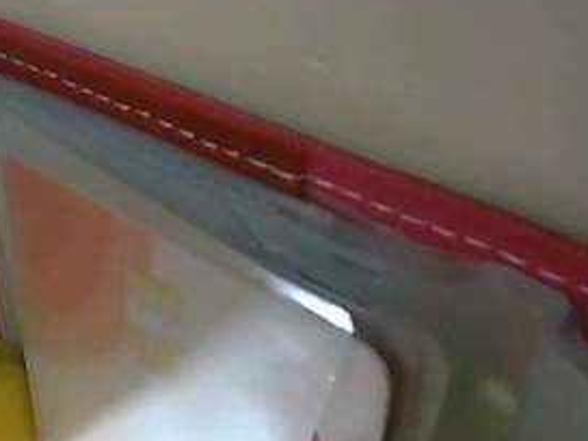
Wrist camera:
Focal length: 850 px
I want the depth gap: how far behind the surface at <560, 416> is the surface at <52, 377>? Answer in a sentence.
Relative to the camera, the surface at <52, 377> is deeper than the surface at <560, 416> by 42 millimetres.
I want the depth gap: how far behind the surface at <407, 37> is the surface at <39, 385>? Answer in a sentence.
Relative to the camera, the surface at <39, 385> is deeper than the surface at <407, 37> by 41 millimetres.
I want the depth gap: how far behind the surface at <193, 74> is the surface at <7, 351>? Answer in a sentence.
Relative to the camera, the surface at <7, 351> is deeper than the surface at <193, 74> by 30 millimetres.
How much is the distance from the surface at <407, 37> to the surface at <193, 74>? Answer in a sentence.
The 3D distance between the surface at <407, 37> and the surface at <193, 74> comes to 24 millimetres.
